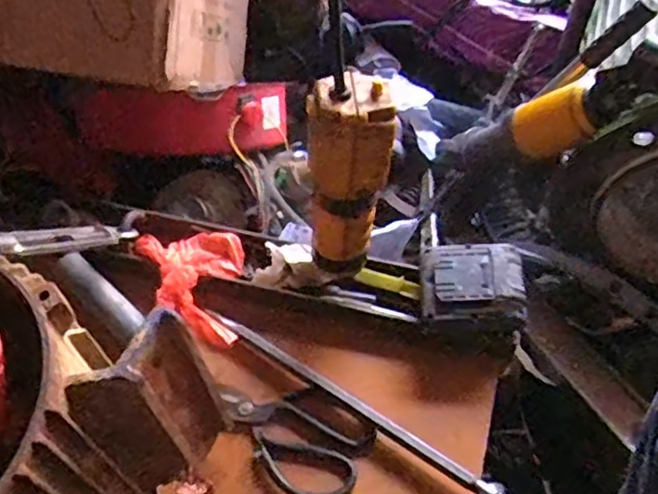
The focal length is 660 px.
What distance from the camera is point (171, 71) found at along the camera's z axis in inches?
26.53

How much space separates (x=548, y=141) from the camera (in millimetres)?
743

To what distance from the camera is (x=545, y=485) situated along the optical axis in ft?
2.383

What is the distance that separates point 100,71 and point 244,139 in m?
0.172

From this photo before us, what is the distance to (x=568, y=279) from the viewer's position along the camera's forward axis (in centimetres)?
82.6

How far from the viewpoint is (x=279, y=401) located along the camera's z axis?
60.4 centimetres

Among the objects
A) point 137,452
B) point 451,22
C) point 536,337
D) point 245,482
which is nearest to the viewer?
point 137,452

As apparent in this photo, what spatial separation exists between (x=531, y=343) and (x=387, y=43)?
0.528m

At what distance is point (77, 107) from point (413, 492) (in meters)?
0.582

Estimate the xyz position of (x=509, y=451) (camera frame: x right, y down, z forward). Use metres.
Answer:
(0.205, 0.232, 0.745)

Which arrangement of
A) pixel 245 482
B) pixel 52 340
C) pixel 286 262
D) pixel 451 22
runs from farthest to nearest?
pixel 451 22 > pixel 286 262 > pixel 245 482 > pixel 52 340

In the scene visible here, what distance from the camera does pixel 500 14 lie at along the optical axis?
95.5cm

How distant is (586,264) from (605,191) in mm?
98

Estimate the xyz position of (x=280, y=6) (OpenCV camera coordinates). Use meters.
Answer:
(-0.072, -0.359, 0.989)

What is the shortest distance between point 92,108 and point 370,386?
466mm

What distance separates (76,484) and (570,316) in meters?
0.563

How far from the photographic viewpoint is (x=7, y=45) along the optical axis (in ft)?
2.219

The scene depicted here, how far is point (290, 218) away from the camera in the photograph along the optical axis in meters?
0.802

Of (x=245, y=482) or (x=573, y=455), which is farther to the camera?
(x=573, y=455)

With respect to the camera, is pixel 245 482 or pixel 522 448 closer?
pixel 245 482

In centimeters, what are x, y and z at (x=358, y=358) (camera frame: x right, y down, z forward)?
(2.9, 10.7, 63.1)

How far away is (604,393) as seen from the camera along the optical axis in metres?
0.674

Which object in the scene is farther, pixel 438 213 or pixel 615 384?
pixel 438 213
